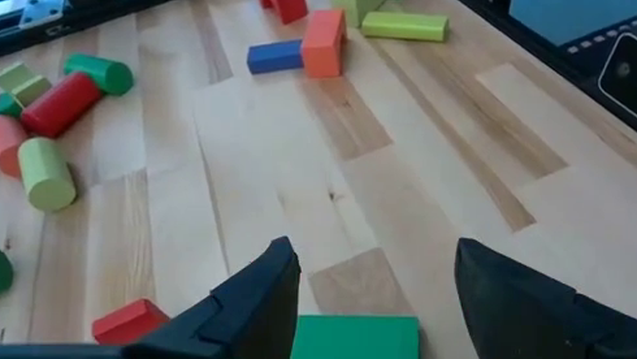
How far are the surface at (107,263) and the green block at (355,349) from each other? -> ~6.9 inches
The surface at (186,260) and the surface at (17,297): distance? -> About 4.4 inches apart.
depth from camera for the green block at (355,349) -> 7.6 inches.
what is distance of the surface at (540,4) to the camera -> 72.3 inches or so.
